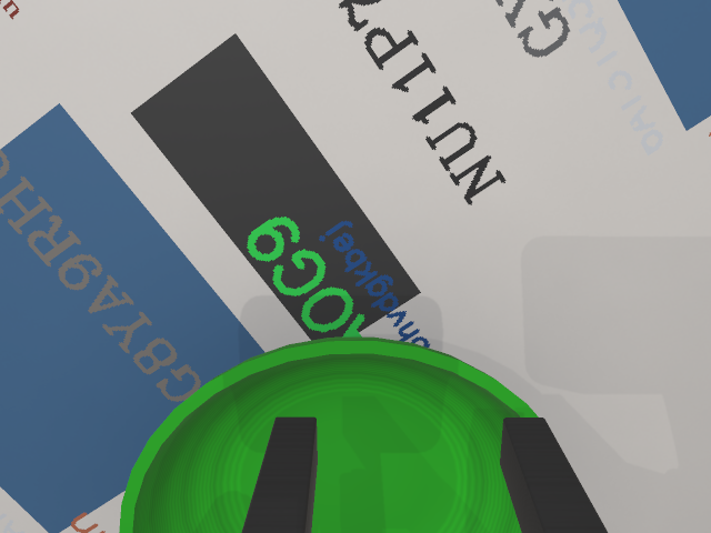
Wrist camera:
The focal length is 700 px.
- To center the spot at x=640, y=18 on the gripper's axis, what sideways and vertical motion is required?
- 5.1 cm to the right and 7.7 cm up
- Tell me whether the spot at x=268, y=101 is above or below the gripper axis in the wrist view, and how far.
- 6.0 cm up
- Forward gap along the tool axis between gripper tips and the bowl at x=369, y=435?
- 3.8 cm
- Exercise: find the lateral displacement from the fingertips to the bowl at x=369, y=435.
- 0.7 cm to the left
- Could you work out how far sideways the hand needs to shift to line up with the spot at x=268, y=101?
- 3.0 cm to the left
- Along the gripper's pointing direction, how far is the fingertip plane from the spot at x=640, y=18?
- 4.4 cm
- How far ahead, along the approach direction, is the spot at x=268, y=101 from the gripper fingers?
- 4.1 cm
